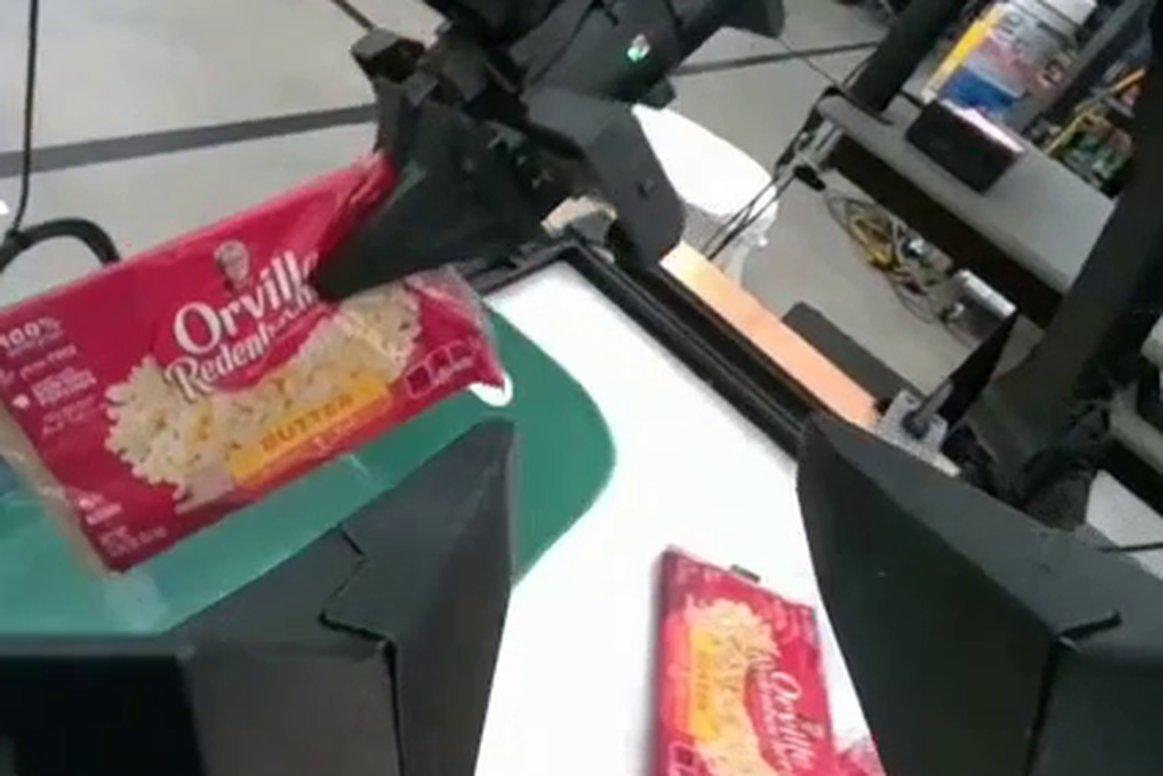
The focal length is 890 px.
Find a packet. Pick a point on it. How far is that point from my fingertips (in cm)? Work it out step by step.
Where the fingertips would meet: pixel (660, 465), depth: about 11.0 cm
Packet: pixel (165, 385), depth: about 29.1 cm
Forward = object depth - fingertip depth = 29.1 - 11.0 = 18.1 cm
Right of the fingertips: about -14.5 cm
Down from the fingertips: about 0.6 cm
Distance = sqrt(forward^2 + right^2 + down^2) = sqrt(18.1^2 + (-14.5)^2 + 0.6^2) = 23.2 cm
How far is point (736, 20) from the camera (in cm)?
34.2
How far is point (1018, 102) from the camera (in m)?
1.138
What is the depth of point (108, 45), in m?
2.116
